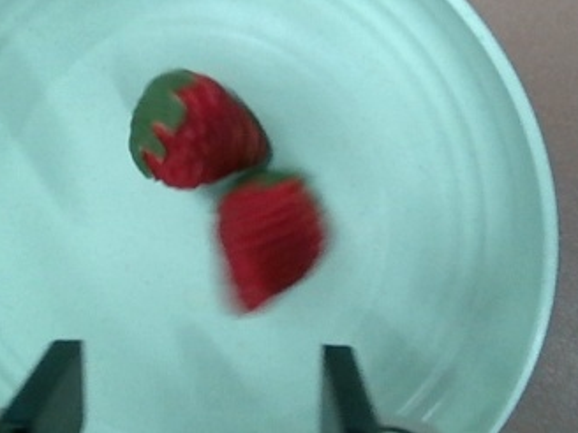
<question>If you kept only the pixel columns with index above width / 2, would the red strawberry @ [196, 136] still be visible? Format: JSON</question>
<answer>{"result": "no"}</answer>
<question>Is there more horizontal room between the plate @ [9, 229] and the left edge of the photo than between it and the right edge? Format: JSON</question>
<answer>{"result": "no"}</answer>
